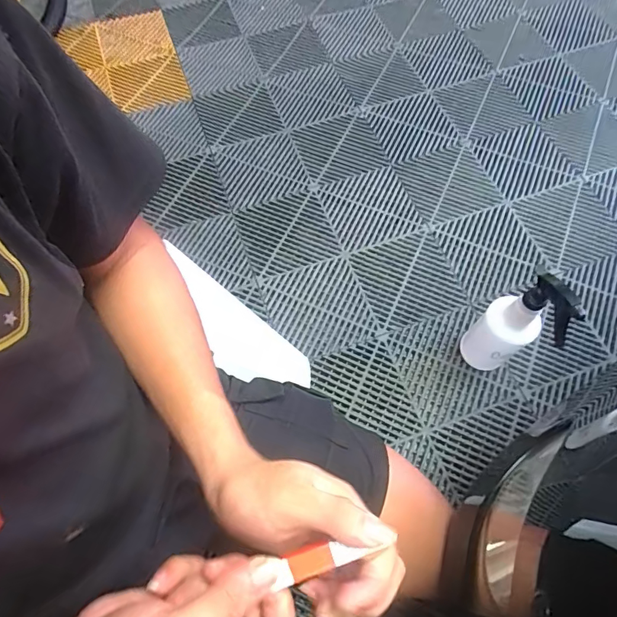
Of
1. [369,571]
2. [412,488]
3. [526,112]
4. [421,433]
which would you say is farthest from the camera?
[526,112]

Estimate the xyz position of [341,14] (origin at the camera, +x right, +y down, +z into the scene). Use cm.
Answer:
(9.3, -82.8, 123.6)

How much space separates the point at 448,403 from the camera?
81.0 cm

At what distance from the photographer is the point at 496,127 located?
1.078 meters

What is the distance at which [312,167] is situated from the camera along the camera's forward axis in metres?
1.042

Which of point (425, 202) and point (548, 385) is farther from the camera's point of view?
point (425, 202)

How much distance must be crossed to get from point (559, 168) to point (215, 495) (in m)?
1.073

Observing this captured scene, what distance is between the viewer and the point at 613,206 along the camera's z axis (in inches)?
38.64

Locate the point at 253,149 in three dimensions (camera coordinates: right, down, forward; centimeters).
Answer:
(-13.6, -38.9, 107.5)

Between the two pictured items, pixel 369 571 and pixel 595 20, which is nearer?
pixel 369 571

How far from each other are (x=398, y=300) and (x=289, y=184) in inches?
14.74

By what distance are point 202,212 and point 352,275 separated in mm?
371

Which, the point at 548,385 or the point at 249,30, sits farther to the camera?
the point at 249,30

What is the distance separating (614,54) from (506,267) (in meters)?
0.745

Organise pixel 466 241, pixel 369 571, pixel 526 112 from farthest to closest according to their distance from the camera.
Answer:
pixel 526 112, pixel 466 241, pixel 369 571

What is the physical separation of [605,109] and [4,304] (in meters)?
1.332

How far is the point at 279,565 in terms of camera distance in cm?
25.2

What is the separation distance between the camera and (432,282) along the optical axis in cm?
91.2

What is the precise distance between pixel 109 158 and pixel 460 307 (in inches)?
28.86

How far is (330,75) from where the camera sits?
45.94 inches

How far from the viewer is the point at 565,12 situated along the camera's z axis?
123.3 cm

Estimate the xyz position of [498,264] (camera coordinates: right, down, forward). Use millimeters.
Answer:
(400, -93, 923)

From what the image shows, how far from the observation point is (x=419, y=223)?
37.86 inches
